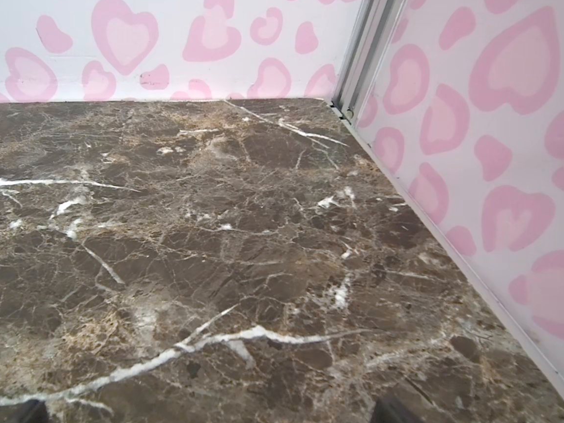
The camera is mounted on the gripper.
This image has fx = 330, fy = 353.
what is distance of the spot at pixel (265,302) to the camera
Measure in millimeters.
The spot at pixel (265,302) sits about 219 mm away.
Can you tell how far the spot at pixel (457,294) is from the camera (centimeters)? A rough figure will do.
Maybe 27 cm.
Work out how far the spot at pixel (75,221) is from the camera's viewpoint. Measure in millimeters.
The spot at pixel (75,221) sits about 226 mm away.
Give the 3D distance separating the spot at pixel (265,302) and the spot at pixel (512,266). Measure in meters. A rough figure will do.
That's roughly 0.24 m.
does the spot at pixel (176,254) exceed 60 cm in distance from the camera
No.
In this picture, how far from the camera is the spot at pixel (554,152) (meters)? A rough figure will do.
It's roughly 0.31 m from the lens.
